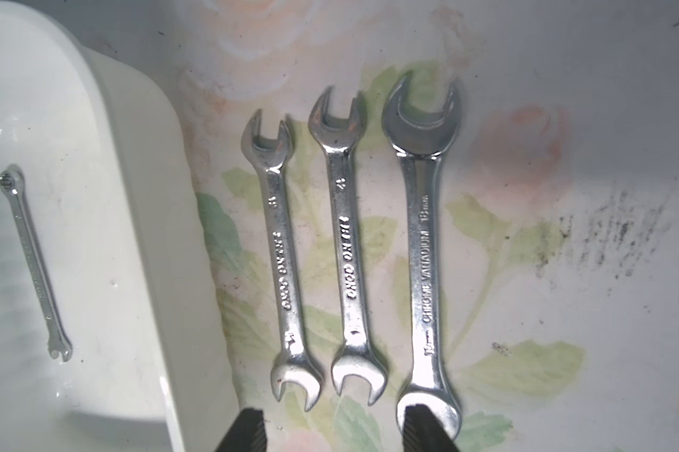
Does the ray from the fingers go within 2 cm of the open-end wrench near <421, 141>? Nope
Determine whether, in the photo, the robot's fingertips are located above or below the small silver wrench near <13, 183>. Below
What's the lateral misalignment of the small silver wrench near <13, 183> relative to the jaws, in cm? 20.2 cm left
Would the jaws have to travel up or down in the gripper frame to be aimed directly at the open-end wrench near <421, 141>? Up
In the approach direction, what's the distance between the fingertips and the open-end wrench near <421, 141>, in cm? Around 10.4 cm
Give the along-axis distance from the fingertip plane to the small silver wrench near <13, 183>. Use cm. Around 15.0 cm
